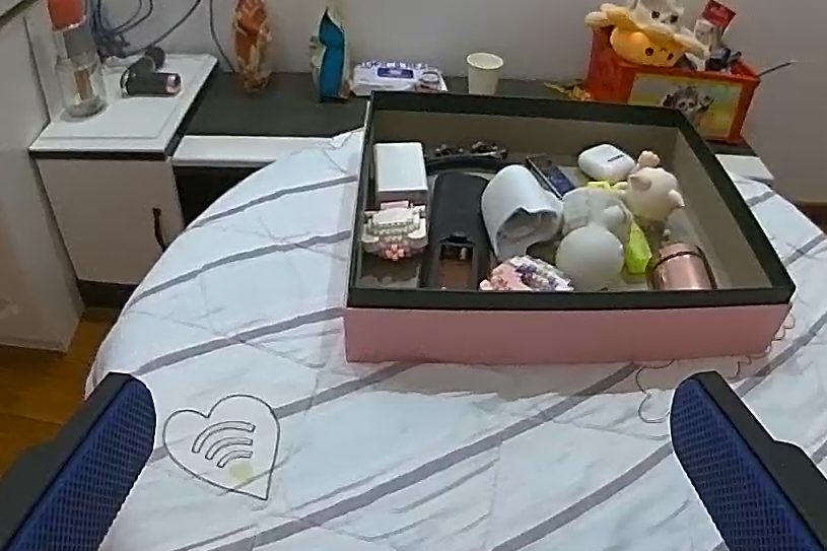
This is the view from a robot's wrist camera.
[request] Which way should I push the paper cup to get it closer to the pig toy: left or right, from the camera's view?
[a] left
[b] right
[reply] b
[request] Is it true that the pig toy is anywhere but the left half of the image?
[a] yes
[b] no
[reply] a
